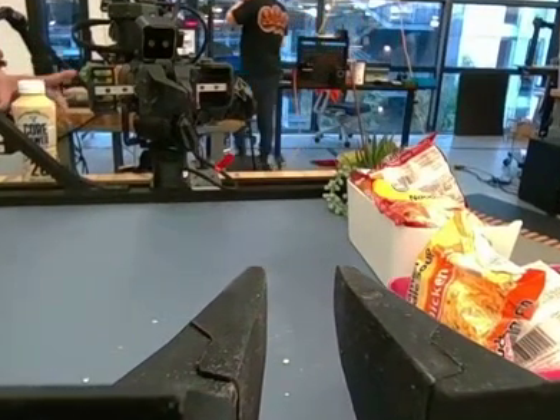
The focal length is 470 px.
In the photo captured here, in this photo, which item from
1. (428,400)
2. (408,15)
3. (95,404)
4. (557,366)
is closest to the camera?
(95,404)

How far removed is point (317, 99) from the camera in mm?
3953

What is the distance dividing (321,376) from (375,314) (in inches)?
12.68

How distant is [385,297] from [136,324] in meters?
0.400

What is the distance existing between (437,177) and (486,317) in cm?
35.9

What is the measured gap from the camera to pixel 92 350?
40.1cm

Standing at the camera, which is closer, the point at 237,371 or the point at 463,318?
the point at 237,371

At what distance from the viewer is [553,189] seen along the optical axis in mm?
3381

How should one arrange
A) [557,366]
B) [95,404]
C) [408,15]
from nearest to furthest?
[95,404], [557,366], [408,15]

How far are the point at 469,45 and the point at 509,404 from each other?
4.851m

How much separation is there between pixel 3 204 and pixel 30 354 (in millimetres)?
448

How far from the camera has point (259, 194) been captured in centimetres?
81.6

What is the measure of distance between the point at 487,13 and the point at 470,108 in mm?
856

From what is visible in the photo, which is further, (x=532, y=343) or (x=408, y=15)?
(x=408, y=15)

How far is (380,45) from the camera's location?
4.187 metres

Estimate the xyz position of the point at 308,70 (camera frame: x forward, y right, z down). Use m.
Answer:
(3.797, 0.229, -1.126)

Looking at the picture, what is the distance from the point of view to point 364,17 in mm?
4098

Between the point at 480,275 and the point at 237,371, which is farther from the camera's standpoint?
the point at 480,275

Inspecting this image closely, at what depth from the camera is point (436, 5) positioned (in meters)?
4.158

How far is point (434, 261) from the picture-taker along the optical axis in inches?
12.99

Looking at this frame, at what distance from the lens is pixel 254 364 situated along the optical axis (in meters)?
0.075

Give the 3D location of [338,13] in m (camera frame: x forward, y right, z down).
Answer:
(4.058, 0.506, -1.701)

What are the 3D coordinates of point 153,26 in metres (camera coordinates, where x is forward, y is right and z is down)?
(0.572, -0.156, -0.227)
